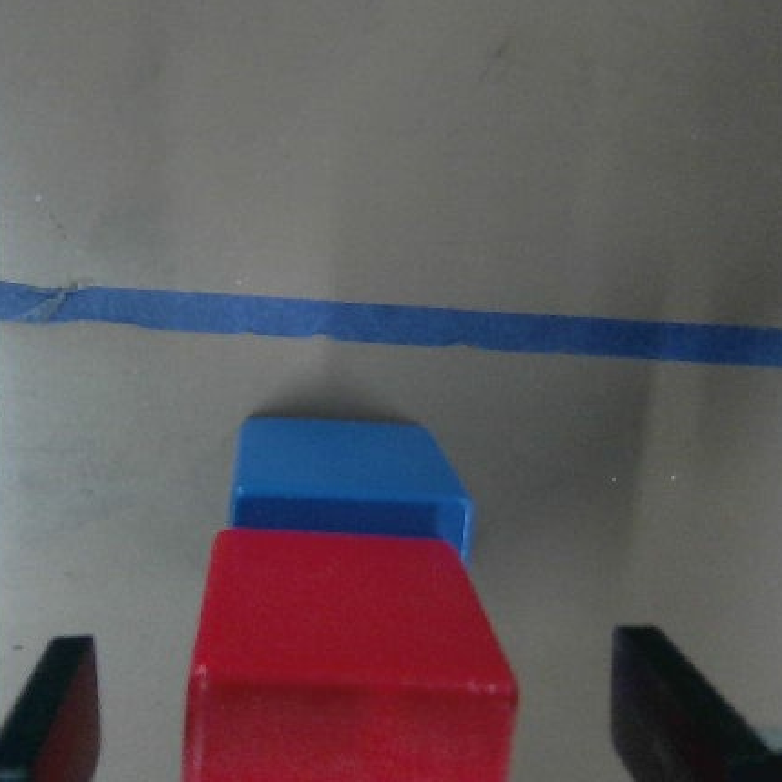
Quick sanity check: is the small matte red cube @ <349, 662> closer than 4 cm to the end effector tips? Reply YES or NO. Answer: YES
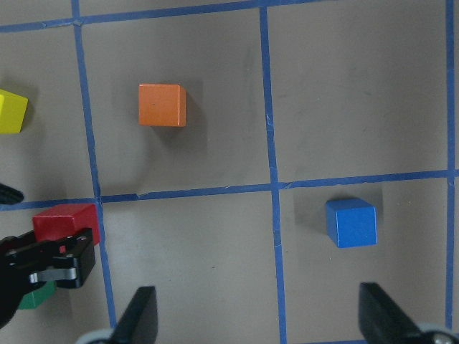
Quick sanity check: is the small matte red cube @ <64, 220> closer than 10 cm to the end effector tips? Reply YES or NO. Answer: NO
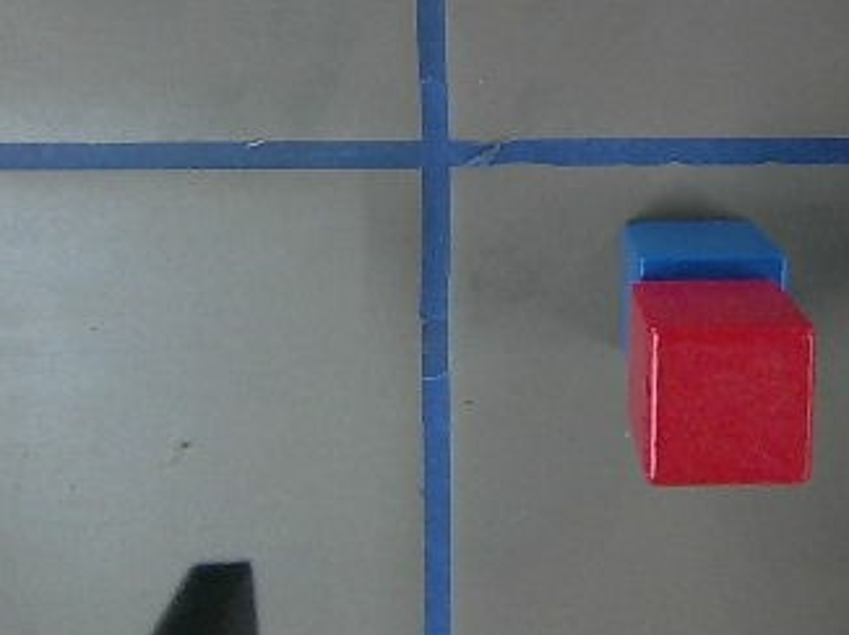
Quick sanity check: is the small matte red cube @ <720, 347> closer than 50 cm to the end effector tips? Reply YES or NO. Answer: YES
